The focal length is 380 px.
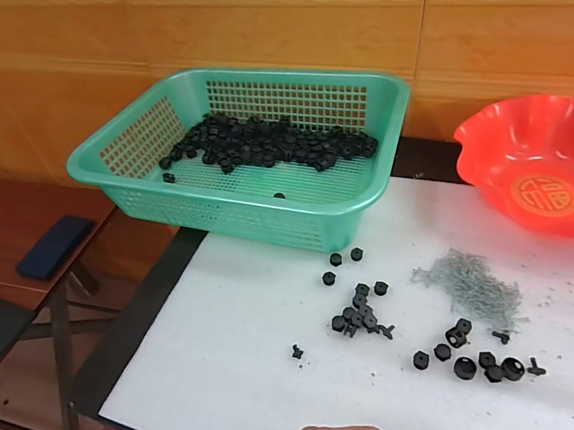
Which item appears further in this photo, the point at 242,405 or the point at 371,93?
the point at 371,93

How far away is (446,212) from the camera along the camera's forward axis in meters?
0.471

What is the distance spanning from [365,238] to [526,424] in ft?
0.745

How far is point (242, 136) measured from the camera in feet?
1.966

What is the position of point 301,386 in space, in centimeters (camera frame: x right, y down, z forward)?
(1.3, 15.5, 34.3)

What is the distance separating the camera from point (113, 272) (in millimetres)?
1465

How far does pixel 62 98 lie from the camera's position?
3.012 feet

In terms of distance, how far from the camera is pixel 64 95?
3.007 ft

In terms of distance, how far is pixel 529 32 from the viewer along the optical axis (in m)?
0.457

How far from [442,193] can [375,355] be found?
24.6cm

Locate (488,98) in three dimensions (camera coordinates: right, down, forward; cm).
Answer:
(27.9, -16.2, 52.8)

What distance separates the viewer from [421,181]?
52.0 cm

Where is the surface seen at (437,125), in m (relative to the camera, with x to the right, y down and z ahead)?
(0.229, -0.136, 0.578)

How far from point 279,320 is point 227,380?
76 millimetres

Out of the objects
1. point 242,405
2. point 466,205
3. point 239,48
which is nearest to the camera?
point 242,405

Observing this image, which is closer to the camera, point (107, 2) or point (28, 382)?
point (107, 2)

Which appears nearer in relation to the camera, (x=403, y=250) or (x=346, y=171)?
(x=403, y=250)

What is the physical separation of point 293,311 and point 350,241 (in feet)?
0.344

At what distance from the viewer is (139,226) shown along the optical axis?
4.969ft

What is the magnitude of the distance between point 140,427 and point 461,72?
1.808 ft

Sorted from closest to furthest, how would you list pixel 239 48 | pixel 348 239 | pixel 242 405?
1. pixel 242 405
2. pixel 348 239
3. pixel 239 48

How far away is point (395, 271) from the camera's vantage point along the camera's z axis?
417mm

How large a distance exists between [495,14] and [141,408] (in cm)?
57.1
